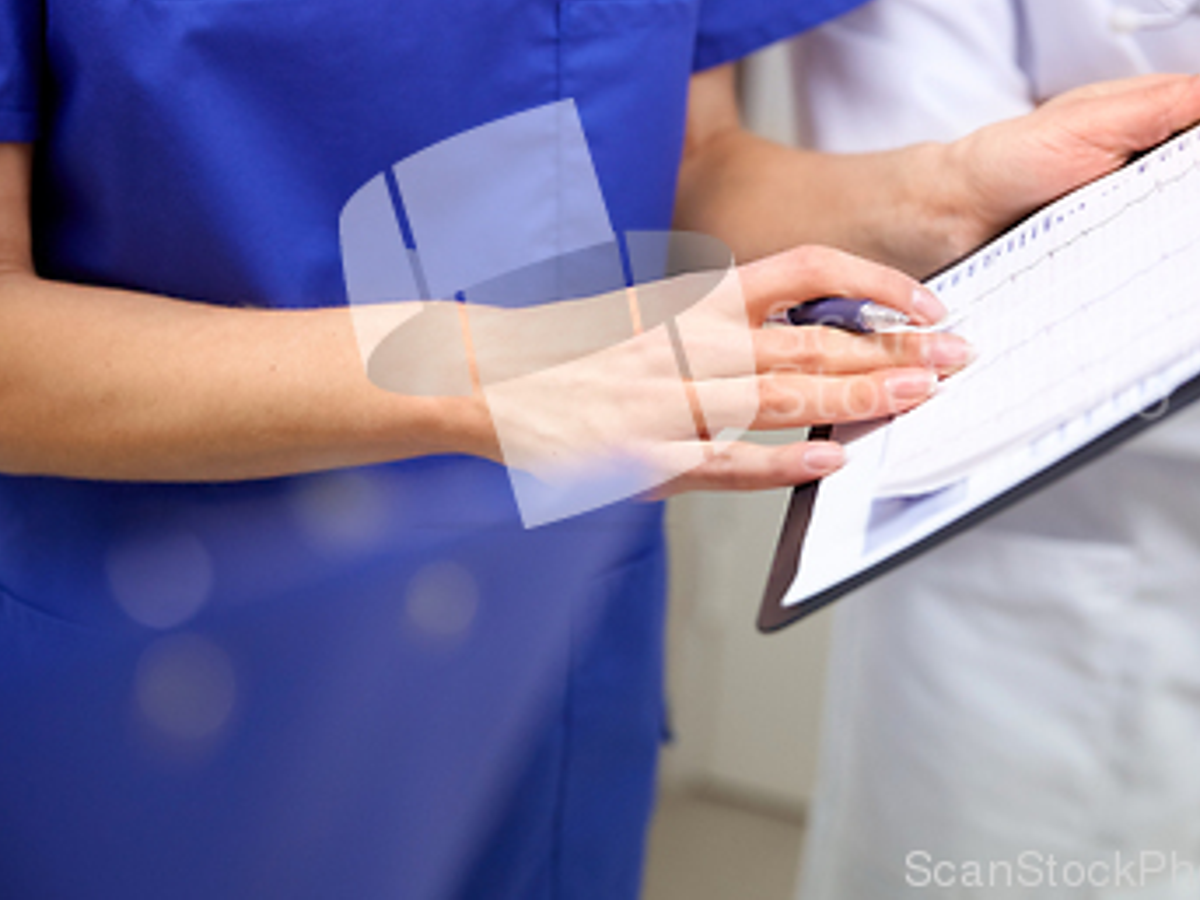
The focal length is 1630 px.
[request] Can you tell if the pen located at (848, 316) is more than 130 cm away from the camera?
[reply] no
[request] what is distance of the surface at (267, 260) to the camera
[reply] ~57.9 cm
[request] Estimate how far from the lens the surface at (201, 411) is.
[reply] ~55.3 cm
